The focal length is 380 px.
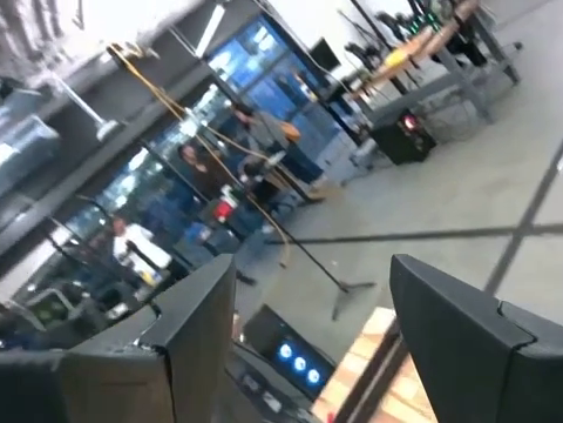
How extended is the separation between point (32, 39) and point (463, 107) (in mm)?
3879

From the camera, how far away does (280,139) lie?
16.373 ft

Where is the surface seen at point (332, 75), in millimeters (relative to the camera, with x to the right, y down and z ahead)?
(571, -1518, 4269)

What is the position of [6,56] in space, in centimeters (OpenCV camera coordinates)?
(-210.1, -117.8, 291.1)

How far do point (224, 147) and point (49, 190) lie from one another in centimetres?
208.8

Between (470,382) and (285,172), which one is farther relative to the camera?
(285,172)

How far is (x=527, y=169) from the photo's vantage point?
2501mm

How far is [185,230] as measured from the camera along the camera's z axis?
491.3cm

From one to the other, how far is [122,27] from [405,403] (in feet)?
14.245

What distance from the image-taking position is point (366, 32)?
13.398 feet

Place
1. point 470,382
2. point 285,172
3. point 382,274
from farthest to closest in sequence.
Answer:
point 285,172 > point 382,274 > point 470,382

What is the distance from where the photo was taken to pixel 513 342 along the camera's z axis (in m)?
0.060

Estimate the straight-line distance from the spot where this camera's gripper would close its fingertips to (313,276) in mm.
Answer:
3657

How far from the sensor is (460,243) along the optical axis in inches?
96.41

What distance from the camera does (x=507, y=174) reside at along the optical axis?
2.628 metres

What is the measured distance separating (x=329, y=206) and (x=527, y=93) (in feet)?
7.810

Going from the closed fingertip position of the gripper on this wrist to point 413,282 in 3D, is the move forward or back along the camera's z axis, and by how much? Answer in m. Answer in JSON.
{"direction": "back", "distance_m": 0.018}

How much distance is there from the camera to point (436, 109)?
12.627 ft

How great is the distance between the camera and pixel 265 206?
5.870 metres

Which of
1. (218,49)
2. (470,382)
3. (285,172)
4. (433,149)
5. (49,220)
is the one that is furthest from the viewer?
(285,172)

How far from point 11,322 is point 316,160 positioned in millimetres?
5369

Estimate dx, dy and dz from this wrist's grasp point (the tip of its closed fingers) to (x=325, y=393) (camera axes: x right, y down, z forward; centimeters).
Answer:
(9.8, 43.4, 84.2)

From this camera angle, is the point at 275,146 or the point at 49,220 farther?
the point at 275,146

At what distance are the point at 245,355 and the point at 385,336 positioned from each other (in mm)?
1056

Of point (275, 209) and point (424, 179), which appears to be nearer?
point (424, 179)

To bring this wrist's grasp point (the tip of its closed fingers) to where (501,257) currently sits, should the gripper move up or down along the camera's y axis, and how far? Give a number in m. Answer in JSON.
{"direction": "down", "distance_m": 0.239}

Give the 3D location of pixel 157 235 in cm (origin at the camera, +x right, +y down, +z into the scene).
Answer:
(-155.2, 30.0, 481.8)
